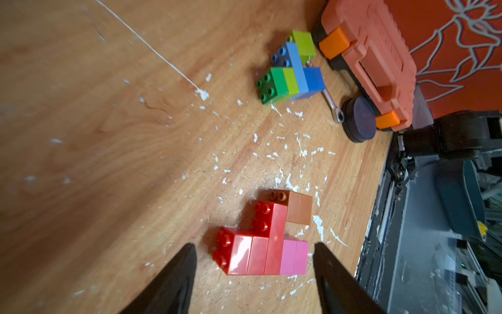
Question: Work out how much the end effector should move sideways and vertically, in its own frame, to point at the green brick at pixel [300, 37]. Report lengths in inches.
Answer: The in-plane displacement from the gripper axis to the green brick at pixel [300, 37] amounts to 2.3 inches to the right and 4.3 inches up.

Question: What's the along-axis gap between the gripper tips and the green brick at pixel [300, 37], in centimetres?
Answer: 18.9 centimetres from the fingertips.

